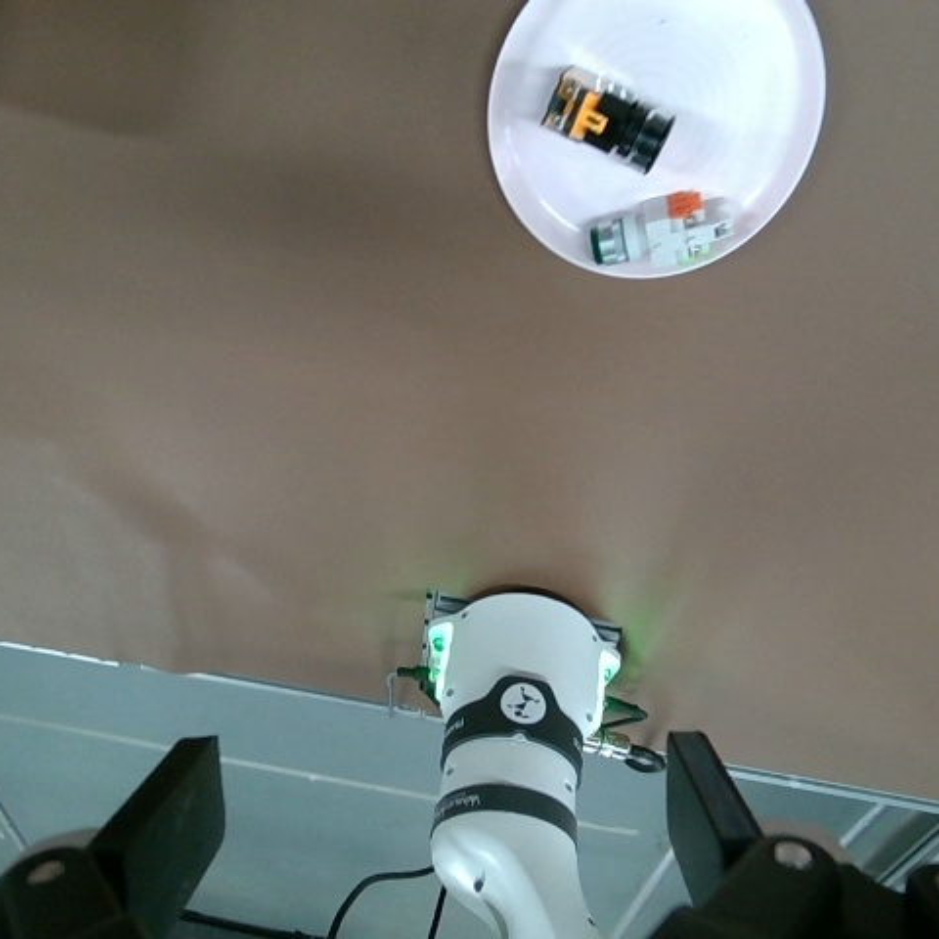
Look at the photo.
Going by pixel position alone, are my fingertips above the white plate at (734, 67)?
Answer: no
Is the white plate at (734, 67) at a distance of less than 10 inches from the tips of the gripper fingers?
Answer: no
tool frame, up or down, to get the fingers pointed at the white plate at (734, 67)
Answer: up
